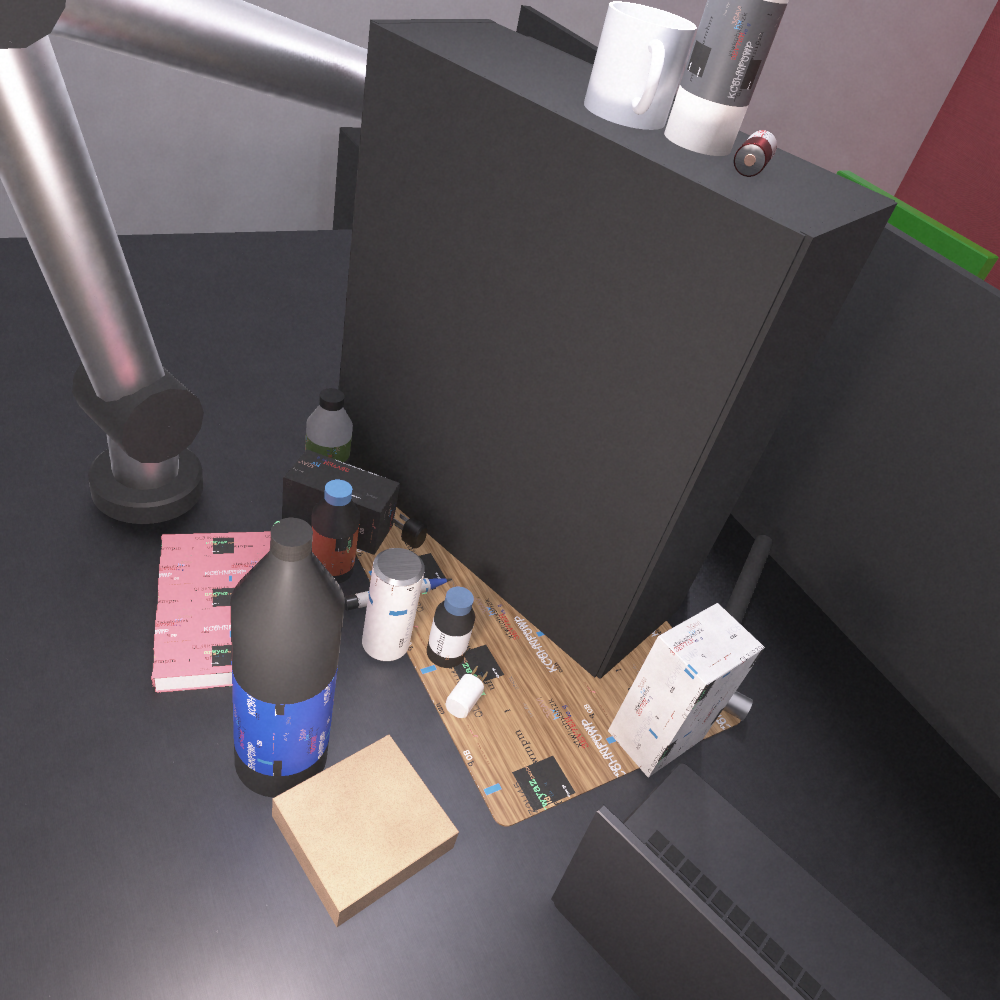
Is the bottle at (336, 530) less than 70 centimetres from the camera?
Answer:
no
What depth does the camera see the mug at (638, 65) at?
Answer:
66.3 centimetres
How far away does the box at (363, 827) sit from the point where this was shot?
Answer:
71.8 centimetres
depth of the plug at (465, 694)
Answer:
84.6 centimetres
